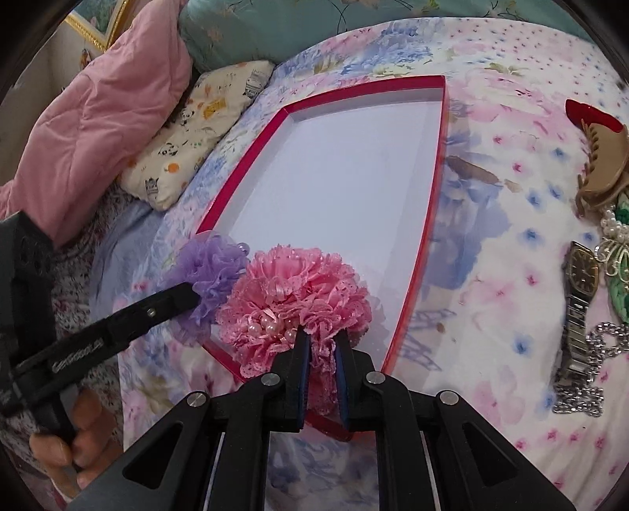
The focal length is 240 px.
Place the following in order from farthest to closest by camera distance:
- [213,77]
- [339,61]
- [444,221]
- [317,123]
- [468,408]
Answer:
[213,77]
[339,61]
[317,123]
[444,221]
[468,408]

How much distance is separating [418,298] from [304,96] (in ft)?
1.195

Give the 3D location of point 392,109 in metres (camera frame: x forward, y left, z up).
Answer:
(0.196, -0.073, 0.160)

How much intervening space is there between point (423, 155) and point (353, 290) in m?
0.121

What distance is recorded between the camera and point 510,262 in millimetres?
104

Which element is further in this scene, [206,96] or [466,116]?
[206,96]

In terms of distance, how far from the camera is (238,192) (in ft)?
0.826

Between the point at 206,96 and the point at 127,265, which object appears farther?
the point at 206,96

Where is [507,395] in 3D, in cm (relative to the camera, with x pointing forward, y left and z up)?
(7.9, -9.2, -6.2)

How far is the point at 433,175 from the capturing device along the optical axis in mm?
149

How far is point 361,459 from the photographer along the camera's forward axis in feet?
0.315

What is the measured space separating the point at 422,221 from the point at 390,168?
57mm

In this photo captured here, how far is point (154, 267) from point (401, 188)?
362 millimetres

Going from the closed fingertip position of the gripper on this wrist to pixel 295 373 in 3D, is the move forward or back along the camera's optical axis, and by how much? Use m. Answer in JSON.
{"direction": "back", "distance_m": 0.045}

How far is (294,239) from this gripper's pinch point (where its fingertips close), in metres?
0.087

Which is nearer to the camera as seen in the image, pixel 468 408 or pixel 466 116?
pixel 468 408

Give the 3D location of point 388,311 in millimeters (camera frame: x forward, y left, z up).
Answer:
(128, -38, -23)

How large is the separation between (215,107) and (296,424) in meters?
0.623

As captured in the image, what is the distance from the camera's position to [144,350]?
25.0 centimetres

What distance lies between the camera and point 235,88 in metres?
0.421

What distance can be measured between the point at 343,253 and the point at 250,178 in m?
0.164

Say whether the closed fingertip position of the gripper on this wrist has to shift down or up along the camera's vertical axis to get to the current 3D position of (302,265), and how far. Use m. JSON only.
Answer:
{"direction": "up", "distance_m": 0.038}

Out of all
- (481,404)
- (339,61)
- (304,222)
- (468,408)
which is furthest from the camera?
(339,61)

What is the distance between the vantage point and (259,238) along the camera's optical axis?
0.694ft

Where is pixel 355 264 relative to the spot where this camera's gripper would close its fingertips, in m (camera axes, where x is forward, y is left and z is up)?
(0.022, -0.021, 0.039)

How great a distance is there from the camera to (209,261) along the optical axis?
0.511 ft

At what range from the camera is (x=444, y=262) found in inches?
4.88
